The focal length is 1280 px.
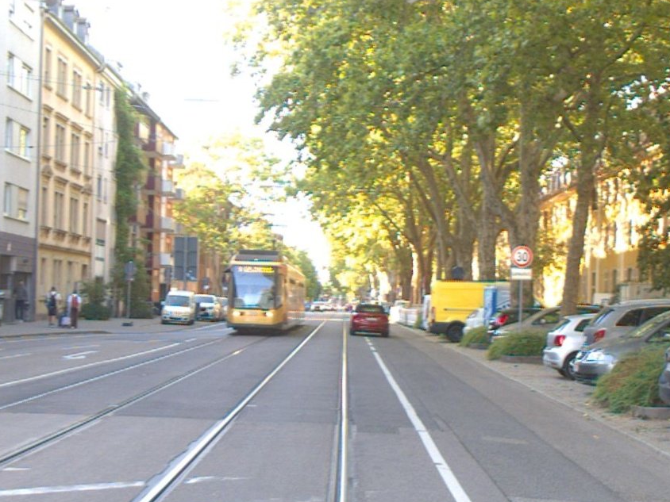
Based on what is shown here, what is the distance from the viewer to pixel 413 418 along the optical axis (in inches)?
693

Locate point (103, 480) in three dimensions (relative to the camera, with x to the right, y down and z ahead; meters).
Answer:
(-1.92, 1.82, 10.50)

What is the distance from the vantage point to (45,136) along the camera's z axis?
64.3 metres

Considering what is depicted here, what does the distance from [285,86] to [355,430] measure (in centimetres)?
4341

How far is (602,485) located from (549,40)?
65.5 feet

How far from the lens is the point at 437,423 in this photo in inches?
678

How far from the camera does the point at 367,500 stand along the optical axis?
10.0 meters

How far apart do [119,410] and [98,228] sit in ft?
203

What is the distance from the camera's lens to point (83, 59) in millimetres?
71861

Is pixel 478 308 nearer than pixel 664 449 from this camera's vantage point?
No

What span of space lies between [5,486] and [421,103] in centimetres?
3209

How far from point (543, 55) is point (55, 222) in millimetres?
39161

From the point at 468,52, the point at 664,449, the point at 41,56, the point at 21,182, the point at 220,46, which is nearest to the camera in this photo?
the point at 664,449

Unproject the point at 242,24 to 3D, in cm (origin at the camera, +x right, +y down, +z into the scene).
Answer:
(-466, -1079, 6421)

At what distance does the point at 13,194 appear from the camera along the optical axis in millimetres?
57485

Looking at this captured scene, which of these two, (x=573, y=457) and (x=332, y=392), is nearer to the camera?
(x=573, y=457)

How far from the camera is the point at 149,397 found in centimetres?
1950

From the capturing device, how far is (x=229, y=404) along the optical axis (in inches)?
728

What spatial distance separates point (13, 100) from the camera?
57057 mm

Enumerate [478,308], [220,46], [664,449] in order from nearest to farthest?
[664,449], [478,308], [220,46]

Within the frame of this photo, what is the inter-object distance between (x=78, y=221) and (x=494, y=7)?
44.3 meters

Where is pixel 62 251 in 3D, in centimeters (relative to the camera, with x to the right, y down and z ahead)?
(-1443, -1, 6703)

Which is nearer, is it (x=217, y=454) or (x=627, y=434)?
(x=217, y=454)
